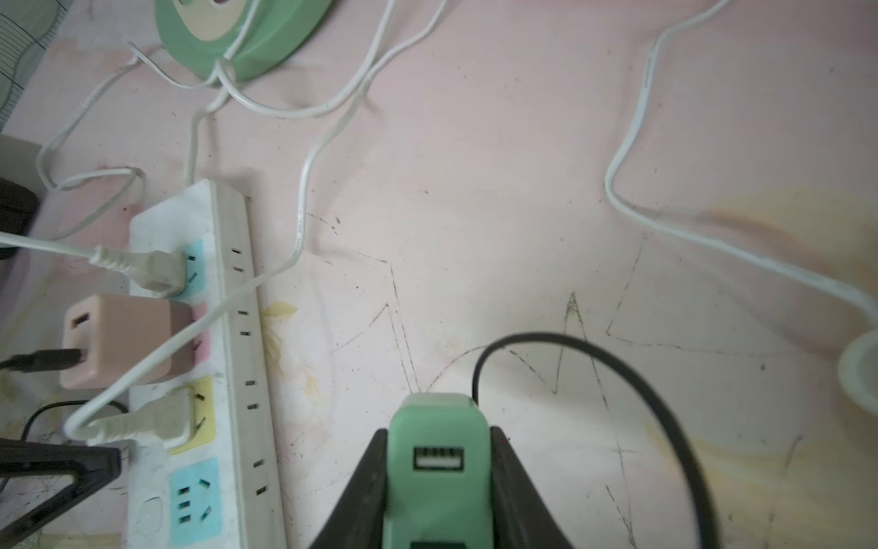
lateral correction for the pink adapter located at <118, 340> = left
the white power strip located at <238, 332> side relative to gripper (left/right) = left
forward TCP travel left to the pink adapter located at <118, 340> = 5.8 cm
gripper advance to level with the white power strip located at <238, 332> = 8.9 cm
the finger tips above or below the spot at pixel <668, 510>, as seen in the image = above
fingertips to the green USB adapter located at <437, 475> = 2.0 cm
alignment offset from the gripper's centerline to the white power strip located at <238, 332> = 12.2 cm to the left, 2.8 cm down
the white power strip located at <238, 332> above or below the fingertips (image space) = above
